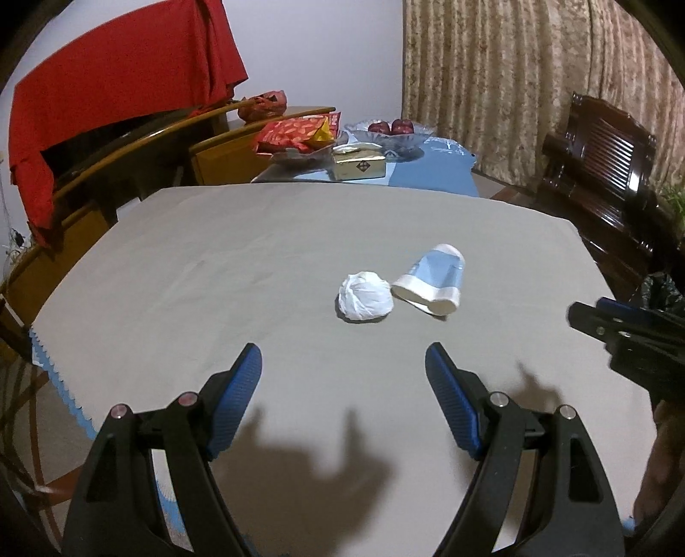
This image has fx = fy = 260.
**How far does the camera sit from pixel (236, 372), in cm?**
About 9.0 cm.

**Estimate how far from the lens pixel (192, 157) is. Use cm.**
Somewhere near 92.2 cm.

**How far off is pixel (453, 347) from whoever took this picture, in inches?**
I'd estimate 10.2 in.

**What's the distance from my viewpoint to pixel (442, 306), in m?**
Its depth is about 0.276 m.

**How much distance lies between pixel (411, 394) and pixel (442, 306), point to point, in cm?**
Best guess: 10.3 cm.

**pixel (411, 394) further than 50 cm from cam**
No

